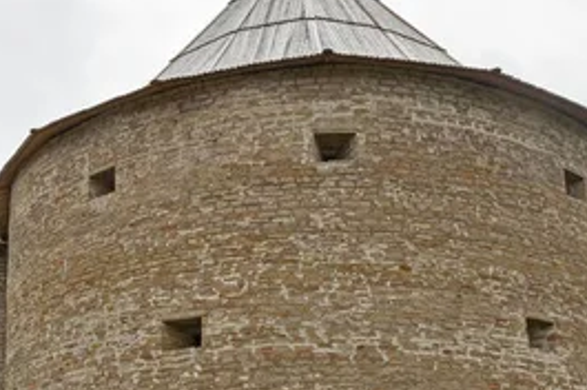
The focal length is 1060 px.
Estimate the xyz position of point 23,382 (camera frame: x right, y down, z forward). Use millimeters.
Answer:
(-3885, 2687, 14864)

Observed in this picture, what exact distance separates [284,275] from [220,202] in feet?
4.41

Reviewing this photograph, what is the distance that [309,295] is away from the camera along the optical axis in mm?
13175

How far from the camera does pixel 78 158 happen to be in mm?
15296

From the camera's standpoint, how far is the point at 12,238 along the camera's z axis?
651 inches

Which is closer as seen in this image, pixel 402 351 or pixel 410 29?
pixel 402 351

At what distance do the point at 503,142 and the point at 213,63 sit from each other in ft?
13.9

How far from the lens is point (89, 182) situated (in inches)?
593

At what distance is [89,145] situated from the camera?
1522 cm

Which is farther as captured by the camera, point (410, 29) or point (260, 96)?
point (410, 29)

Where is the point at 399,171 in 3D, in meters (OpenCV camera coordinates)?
(1.35, -0.29, 14.02)

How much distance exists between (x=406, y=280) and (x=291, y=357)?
1.77 meters

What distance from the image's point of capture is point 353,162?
1399cm

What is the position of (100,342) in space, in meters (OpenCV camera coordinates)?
(-2.53, 1.94, 13.77)

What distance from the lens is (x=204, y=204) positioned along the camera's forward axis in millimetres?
13856

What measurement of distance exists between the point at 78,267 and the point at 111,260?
25.7 inches

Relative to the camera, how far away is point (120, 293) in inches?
547

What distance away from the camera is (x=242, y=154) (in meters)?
14.0

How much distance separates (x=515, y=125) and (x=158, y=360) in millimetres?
5830

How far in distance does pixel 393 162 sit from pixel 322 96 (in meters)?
1.29

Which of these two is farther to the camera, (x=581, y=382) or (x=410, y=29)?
(x=410, y=29)
